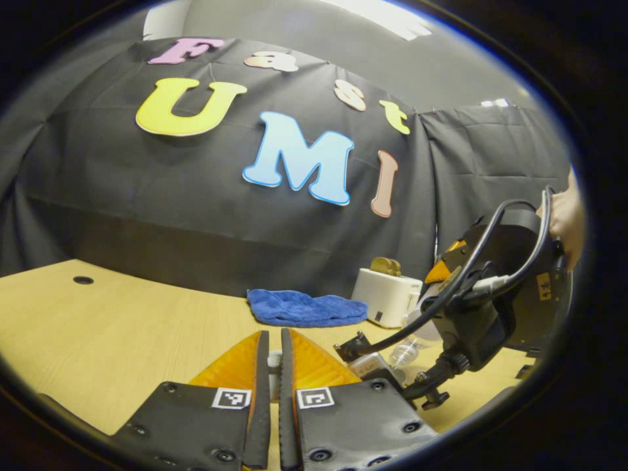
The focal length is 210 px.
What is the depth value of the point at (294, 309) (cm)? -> 54.0
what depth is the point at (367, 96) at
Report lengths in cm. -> 95.1
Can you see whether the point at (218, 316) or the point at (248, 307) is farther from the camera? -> point at (248, 307)
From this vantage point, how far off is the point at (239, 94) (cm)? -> 59.3
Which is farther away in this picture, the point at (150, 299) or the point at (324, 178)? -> point at (324, 178)
